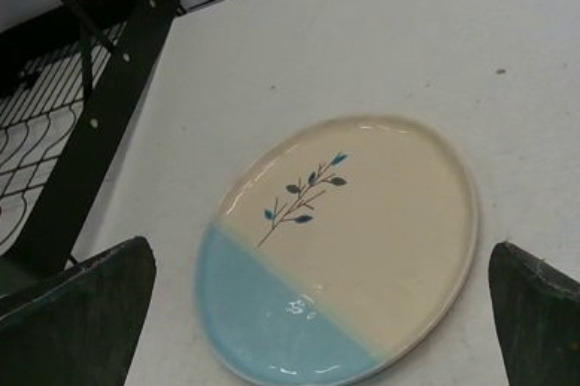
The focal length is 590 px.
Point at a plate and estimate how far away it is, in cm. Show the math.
Position in the image: (337, 246)
Endpoints: (225, 364), (446, 142)
Size in the image = sqrt((446 - 225)^2 + (364 - 142)^2) = 313 px
Real size: about 20.4 cm
Depth = focal length * real size / size in the image = 590 * 20.4 / 313 = 38.5 cm
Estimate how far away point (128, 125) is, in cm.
60.0
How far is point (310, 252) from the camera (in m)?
0.396
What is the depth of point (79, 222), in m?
0.501
